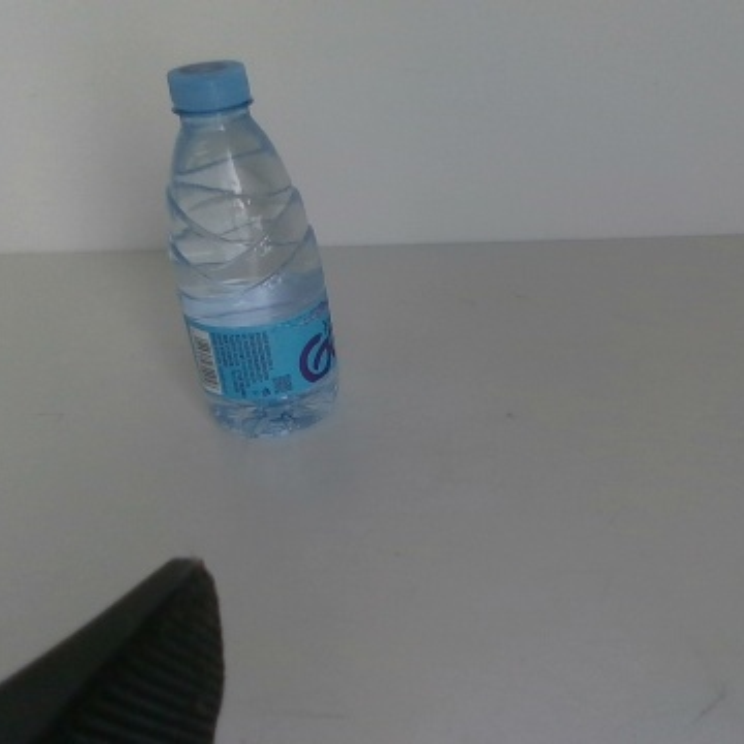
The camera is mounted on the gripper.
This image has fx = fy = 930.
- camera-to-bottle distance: 38.4 cm.
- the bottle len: 16.6 cm.
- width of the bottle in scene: 6.1 cm.
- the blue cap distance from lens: 36.3 cm.
